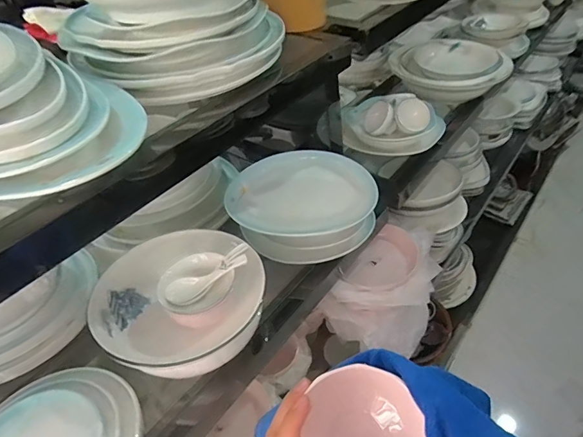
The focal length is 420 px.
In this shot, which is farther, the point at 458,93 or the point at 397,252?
the point at 458,93

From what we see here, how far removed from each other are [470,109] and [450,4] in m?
0.874

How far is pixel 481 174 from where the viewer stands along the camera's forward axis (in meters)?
1.464

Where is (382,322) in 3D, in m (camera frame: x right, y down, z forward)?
(0.209, 0.240, 0.925)

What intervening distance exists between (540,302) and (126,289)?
2.028 meters

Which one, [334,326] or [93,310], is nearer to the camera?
[93,310]

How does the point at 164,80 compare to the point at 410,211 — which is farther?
the point at 410,211

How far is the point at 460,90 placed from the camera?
1.257m

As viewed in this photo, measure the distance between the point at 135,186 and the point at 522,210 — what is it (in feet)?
6.426

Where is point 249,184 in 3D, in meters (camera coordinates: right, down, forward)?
(-0.087, -0.071, 0.904)

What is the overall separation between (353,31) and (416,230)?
48.6cm

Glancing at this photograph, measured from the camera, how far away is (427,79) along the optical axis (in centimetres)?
127.6

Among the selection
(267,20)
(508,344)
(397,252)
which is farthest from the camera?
(508,344)

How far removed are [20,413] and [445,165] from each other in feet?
3.736

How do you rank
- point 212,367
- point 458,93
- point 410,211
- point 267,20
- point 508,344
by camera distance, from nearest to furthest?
point 212,367 < point 267,20 < point 410,211 < point 458,93 < point 508,344

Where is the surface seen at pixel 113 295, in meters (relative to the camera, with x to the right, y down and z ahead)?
(-0.288, 0.128, 0.701)

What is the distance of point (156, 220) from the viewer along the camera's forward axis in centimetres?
90.6

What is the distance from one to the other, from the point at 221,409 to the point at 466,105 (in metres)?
1.127

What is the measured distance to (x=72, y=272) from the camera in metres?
0.848

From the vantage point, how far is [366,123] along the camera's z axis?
109.5 cm

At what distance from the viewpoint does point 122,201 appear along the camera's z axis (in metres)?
1.587

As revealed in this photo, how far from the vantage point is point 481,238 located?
2072 millimetres

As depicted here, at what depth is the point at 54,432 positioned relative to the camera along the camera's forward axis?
23.58 inches
